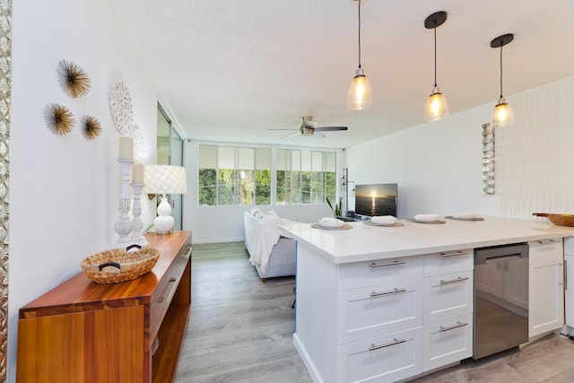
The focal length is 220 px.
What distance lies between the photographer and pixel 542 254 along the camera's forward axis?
1.72 metres

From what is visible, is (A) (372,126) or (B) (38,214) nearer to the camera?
(B) (38,214)

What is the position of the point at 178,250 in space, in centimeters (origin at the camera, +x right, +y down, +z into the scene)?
(-72, 40, 150)

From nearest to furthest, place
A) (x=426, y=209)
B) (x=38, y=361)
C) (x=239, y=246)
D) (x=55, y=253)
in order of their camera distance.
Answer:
(x=38, y=361)
(x=55, y=253)
(x=426, y=209)
(x=239, y=246)

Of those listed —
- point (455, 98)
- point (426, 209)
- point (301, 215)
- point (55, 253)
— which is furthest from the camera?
point (301, 215)

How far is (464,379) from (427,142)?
132 inches

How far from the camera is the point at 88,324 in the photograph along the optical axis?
31.0 inches

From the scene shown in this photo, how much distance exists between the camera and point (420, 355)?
4.44 feet

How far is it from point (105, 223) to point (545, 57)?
3617mm

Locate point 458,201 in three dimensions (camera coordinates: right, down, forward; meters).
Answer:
(2.52, 0.14, 3.29)

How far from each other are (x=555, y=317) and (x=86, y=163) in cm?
345

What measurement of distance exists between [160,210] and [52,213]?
1.05m

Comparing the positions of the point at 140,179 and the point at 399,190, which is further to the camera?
the point at 399,190

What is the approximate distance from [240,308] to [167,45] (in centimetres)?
244

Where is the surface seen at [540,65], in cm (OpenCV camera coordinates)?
(229, -114, 203)

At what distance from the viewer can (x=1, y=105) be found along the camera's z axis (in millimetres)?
690

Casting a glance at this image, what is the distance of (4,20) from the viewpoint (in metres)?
0.71

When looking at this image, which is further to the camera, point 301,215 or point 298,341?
point 301,215

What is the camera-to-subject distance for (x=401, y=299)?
4.27 feet

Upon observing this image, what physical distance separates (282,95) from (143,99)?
145 centimetres

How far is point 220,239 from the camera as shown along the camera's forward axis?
521 cm

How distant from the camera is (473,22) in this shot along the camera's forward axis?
1.51m

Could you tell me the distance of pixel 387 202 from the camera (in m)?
4.36
